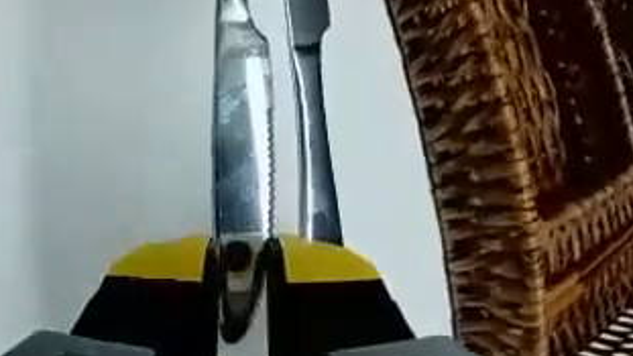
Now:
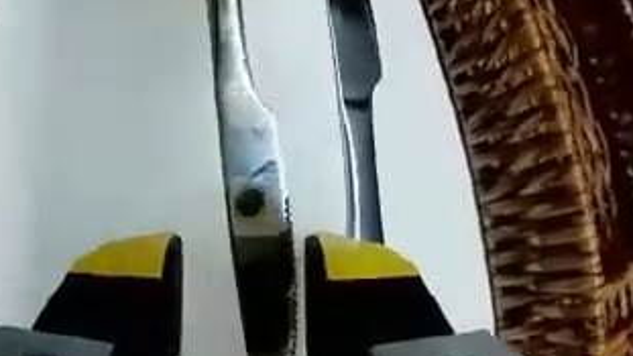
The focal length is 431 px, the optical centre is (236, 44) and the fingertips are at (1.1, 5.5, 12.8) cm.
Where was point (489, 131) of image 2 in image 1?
[432, 73]
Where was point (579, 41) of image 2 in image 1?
out of view
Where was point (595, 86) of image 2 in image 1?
[546, 37]
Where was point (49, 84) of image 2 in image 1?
[33, 41]
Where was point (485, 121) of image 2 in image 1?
[428, 64]
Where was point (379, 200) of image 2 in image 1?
[328, 138]
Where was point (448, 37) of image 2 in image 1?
out of view
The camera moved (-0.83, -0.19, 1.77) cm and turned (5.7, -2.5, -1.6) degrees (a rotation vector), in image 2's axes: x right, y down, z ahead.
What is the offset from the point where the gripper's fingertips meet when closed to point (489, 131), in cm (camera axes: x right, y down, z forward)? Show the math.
Match in image 1: (432, 73)
Lens distortion: too large to triangulate
Depth ≈ 13.4 cm
Right of the camera ≈ 9.1 cm
Down from the camera ≈ 3.1 cm
From the fingertips = (right, down, depth) − fingertips = (9.1, 3.1, 13.4) − (1.1, 5.5, 12.8) = (8.0, -2.4, 0.6) cm
Between the fingers? no
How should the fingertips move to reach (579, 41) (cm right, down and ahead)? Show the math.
Match in image 1: out of view, so can't triangulate
Depth ≈ 16.4 cm
Right of the camera ≈ 17.0 cm
Down from the camera ≈ -0.2 cm
From the fingertips = (right, down, depth) − fingertips = (17.0, -0.2, 16.4) − (1.1, 5.5, 12.8) = (15.9, -5.7, 3.6) cm
Between the fingers? no
